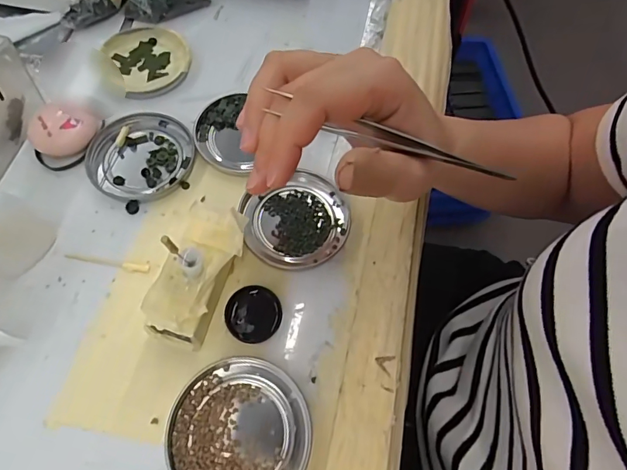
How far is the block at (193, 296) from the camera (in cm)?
28.8
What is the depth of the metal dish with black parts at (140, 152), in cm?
35.0
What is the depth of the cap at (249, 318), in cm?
29.3
